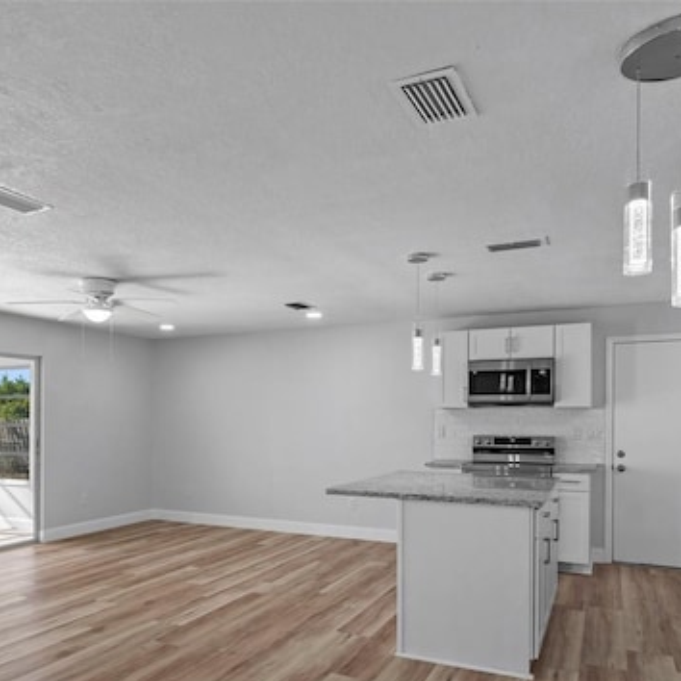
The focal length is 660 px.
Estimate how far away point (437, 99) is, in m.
2.137
